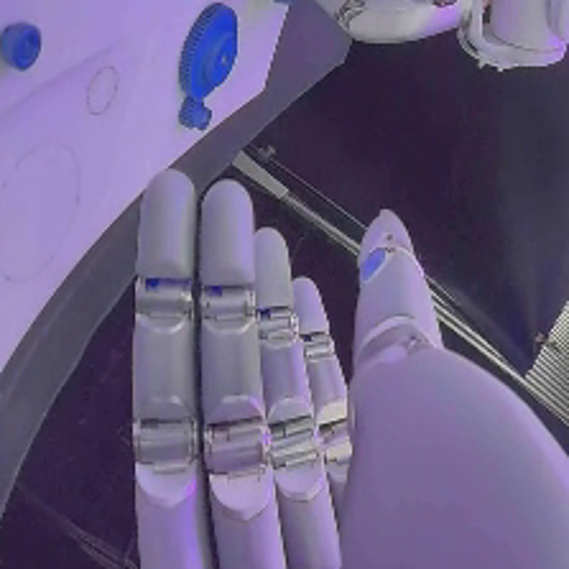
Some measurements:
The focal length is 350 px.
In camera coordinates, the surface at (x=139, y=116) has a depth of 9.4 inches.
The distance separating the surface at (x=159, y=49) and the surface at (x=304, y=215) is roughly 29.7 inches.
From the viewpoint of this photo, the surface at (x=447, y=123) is 39.5 inches away.
